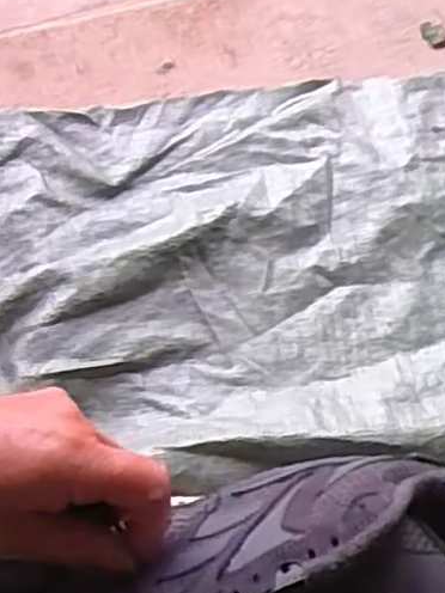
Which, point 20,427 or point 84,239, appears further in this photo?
point 84,239

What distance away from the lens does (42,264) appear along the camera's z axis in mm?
914

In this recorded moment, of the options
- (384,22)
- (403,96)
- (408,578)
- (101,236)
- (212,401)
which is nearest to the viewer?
(408,578)

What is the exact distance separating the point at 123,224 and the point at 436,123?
42.1 cm

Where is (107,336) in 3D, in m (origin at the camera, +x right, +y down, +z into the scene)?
(-0.124, 0.043, 0.880)

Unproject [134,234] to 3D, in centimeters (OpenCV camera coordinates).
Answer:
(-10.2, -7.1, 94.5)

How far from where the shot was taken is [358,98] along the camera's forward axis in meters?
1.096

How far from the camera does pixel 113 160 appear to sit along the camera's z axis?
102.7cm

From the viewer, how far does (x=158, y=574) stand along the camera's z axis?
36.1cm

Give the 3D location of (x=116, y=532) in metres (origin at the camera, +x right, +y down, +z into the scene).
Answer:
(-0.047, 0.104, 0.365)

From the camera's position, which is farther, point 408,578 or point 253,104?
point 253,104

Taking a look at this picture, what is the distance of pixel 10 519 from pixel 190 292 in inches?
22.94

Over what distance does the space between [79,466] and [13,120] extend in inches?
30.20

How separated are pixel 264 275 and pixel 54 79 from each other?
16.68 inches

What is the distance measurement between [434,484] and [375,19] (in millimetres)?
972

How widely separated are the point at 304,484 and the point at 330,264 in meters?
0.601

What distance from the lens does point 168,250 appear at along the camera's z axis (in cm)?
92.1

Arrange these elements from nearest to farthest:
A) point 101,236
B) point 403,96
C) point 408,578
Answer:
point 408,578 → point 101,236 → point 403,96

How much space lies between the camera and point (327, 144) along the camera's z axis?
1.038m

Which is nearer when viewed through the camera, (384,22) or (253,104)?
(253,104)

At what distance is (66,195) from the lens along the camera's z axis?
0.987 meters

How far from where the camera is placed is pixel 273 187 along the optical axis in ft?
3.261

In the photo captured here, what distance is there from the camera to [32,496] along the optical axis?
34.6cm
